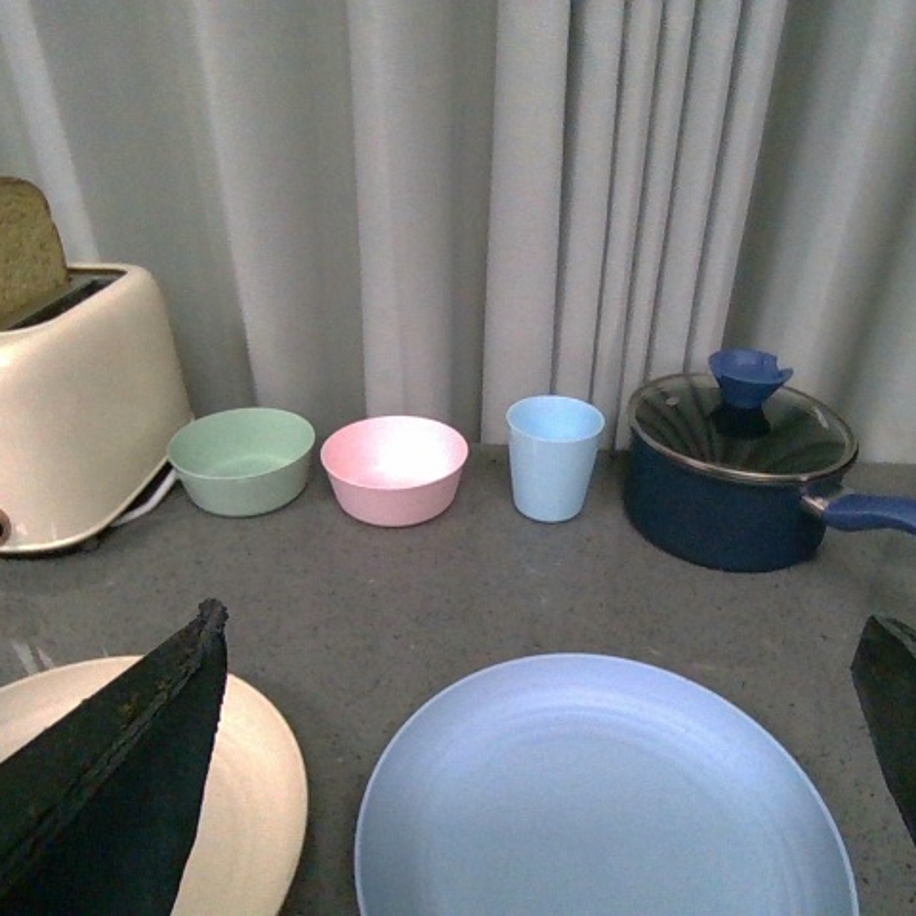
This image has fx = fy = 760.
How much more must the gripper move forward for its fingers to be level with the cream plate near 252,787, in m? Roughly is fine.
0.17 m
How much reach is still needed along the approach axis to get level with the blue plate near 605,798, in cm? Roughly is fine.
17 cm
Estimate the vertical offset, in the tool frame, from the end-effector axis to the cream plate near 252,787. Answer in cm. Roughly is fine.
25 cm down
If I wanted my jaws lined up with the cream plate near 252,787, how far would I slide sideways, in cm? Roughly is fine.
12 cm left
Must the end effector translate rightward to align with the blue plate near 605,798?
Yes
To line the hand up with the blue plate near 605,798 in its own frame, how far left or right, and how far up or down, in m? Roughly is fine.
0.06 m right, then 0.27 m down
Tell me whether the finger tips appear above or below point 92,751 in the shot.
Above
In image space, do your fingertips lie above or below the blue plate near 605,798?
Above
